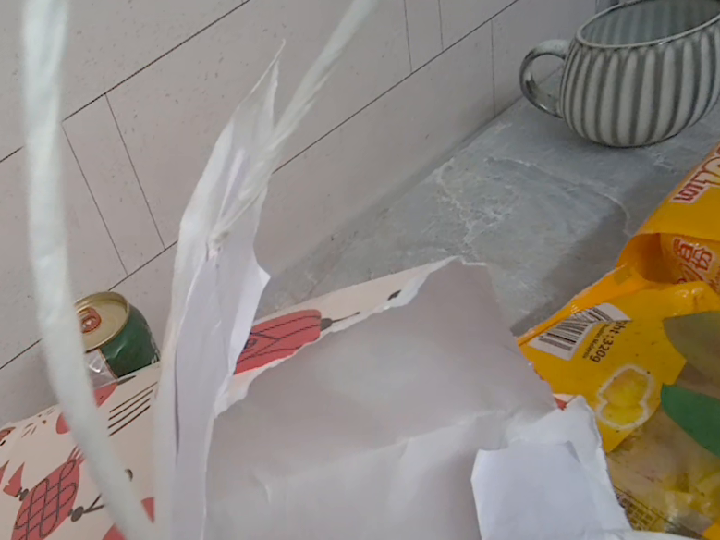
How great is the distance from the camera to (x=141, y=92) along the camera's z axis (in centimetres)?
44.3

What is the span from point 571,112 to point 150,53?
0.363 metres

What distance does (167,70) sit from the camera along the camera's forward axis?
45.5 centimetres

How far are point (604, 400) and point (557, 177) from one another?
26.7cm

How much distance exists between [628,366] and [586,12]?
1.656ft

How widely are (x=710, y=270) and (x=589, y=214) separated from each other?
0.142 m

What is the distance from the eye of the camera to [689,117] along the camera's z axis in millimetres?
600

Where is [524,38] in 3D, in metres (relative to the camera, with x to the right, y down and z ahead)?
(0.139, -0.201, 0.727)

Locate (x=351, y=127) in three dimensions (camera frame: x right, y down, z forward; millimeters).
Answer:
(-15, -115, 602)

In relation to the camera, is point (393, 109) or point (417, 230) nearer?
point (417, 230)

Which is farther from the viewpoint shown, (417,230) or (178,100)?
(417,230)

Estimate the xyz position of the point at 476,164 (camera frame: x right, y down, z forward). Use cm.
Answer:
(9.0, -8.1, 63.1)

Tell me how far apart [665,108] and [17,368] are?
525 mm

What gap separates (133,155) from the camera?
1.479 feet

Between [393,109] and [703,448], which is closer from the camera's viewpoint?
[703,448]

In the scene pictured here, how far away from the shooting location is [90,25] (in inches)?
15.85

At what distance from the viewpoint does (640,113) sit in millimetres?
598

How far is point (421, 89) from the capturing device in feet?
2.130

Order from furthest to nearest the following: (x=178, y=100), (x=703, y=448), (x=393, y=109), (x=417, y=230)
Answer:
(x=393, y=109)
(x=417, y=230)
(x=178, y=100)
(x=703, y=448)

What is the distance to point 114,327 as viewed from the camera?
35.2cm

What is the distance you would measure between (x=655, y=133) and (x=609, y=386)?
296 millimetres

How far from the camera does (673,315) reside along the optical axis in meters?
0.386

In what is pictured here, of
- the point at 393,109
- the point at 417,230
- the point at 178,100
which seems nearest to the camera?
the point at 178,100
